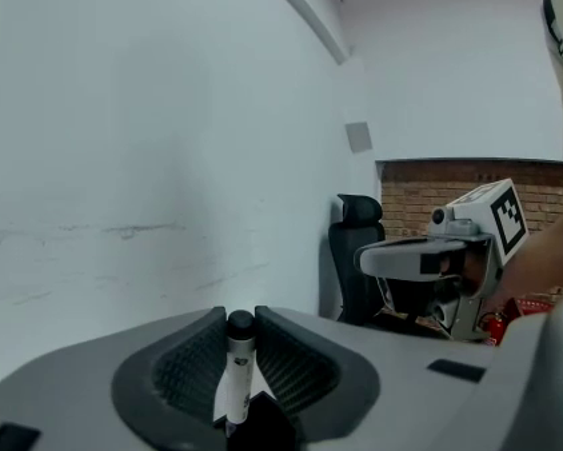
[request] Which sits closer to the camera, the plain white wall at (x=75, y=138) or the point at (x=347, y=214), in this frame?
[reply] The plain white wall at (x=75, y=138)
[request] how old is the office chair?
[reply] can't tell from the photo
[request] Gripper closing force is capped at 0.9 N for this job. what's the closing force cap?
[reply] The closing force is capped at 0.9 N.
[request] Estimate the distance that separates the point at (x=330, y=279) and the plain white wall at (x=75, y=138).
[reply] 1.197 m
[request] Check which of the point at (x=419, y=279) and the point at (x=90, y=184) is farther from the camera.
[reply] The point at (x=90, y=184)
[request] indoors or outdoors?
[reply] indoors
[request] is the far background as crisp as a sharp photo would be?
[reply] no, it's a bit soft
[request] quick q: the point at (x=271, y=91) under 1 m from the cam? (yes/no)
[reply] Yes
